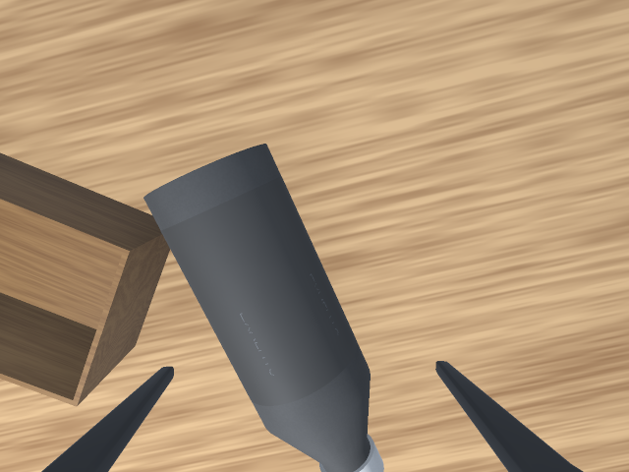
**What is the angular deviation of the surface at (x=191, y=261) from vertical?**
57 degrees

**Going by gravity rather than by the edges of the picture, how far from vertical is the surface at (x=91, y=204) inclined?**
0 degrees

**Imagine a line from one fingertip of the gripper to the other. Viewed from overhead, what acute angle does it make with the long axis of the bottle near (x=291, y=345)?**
66 degrees

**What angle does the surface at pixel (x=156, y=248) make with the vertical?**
0 degrees

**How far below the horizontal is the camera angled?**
78 degrees

